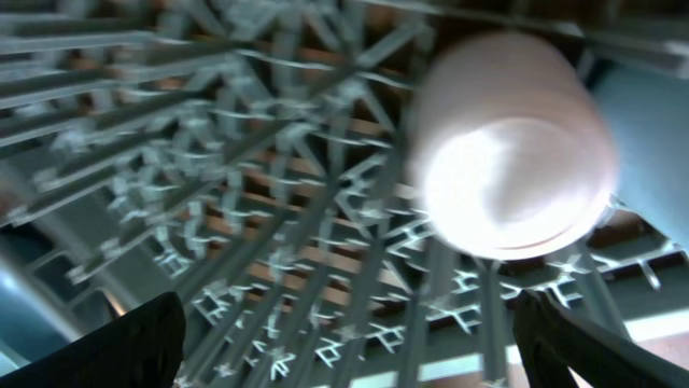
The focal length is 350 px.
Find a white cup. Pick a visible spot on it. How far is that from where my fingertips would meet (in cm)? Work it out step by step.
Where the fingertips would meet: pixel (340, 320), depth ≈ 9.5 cm
White cup: pixel (512, 161), depth ≈ 10.7 cm
Ahead = object depth − fingertip depth = 10.7 − 9.5 = 1.2 cm
Right of the fingertips ≈ 5.3 cm
Down from the fingertips ≈ -4.4 cm
Total distance = √(ahead² + right² + down²) = √(1.2² + 5.3² + (-4.4)²) = 7.0 cm
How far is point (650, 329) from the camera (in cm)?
19.7
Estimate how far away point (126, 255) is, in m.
0.311
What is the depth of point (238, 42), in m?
0.207
